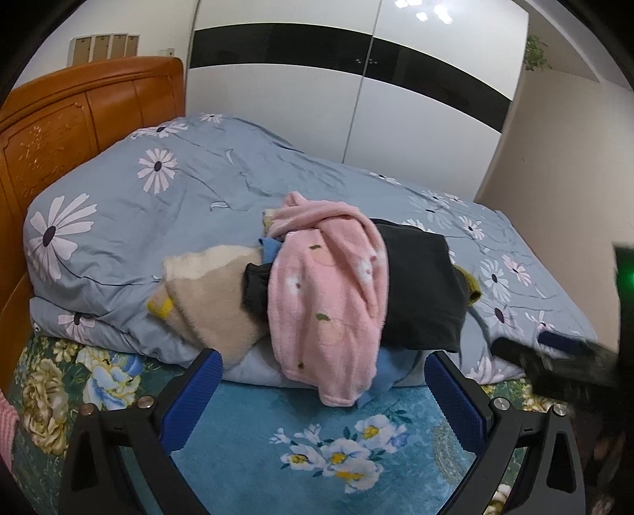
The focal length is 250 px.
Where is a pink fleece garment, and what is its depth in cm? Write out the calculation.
Location: (329, 272)
Endpoints: (268, 299), (386, 298)
Apparent size = √((386 - 268)² + (299 - 298)²) = 118 px
Real size ≈ 16.9 cm
Distance = focal length × real size / apparent size = 250 × 16.9 / 118 = 35.8 cm
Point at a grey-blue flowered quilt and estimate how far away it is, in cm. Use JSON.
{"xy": [192, 183], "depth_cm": 57.4}
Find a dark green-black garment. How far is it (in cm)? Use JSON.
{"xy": [430, 294], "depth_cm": 36.2}
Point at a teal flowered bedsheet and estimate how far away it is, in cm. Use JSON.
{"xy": [262, 447], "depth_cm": 31.8}
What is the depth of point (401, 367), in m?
0.370
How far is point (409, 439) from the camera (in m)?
0.352
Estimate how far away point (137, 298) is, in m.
0.355
